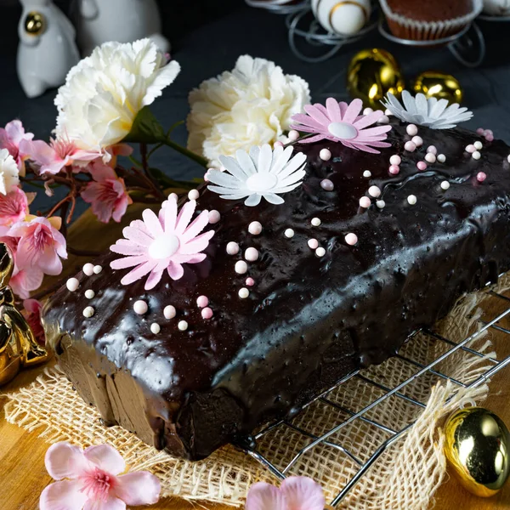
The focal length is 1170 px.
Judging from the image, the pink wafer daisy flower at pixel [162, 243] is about 4.9cm long.
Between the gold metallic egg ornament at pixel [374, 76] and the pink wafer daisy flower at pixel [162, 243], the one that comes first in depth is the pink wafer daisy flower.
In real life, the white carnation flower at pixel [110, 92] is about 6.7cm long.
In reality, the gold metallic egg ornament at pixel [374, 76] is 4.3cm wide.
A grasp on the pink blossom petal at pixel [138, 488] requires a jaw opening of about 1.4cm.
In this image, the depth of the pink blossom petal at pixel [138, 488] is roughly 50.7cm.
